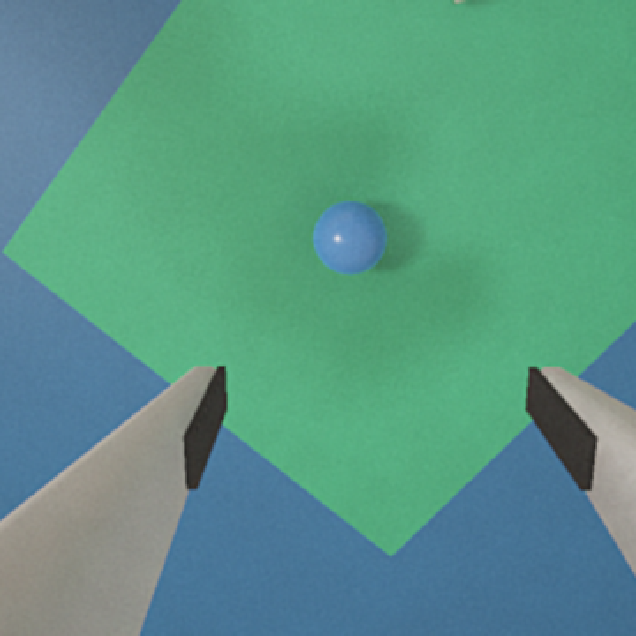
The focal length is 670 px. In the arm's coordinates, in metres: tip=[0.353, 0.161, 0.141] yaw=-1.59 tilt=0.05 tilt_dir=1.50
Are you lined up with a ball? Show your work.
Ball: at (350, 237)
Going straight down, the gripper lands at: (370, 234)
Error right in the picture ≈ -0.011 m
Error up in the picture ≈ -0.001 m
Picture right, in the arm's axes = (cos(yaw), sin(yaw)) = (cos(-1.59), sin(-1.59)) = (-0.019, -1.000)
Picture up, in the arm's axes = (-sin(yaw), cos(yaw)) = (1.000, -0.019)
Move = error right × picture right + error up × picture up = -0.011 × (-0.019, -1.000) + (-0.001) × (1.000, -0.019) = (-0.001, 0.011) m
New position = tip + move = (0.353, 0.161) + (-0.001, 0.011) = (0.352, 0.172) m
Distance to move = √((-0.001)² + 0.011²) = 0.011 m
Lined up (within 0.02 m)? 0.011 < 0.02, so yes
